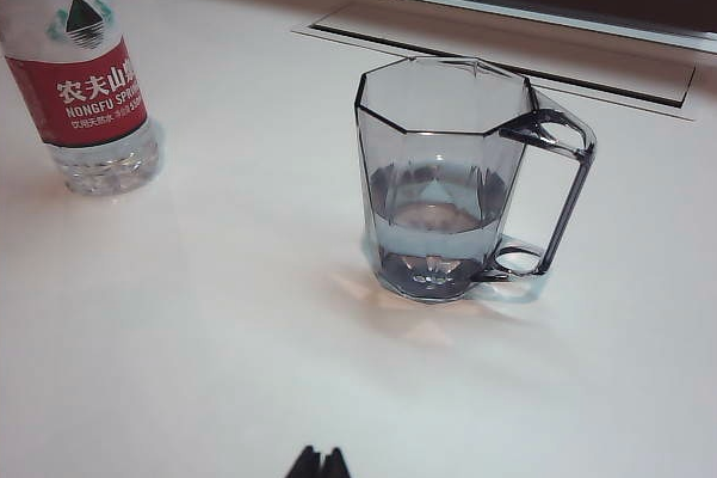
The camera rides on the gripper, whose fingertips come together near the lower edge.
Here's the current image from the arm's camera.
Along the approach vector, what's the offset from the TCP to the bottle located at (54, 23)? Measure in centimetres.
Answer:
24.2 cm
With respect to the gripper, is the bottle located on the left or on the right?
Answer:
left
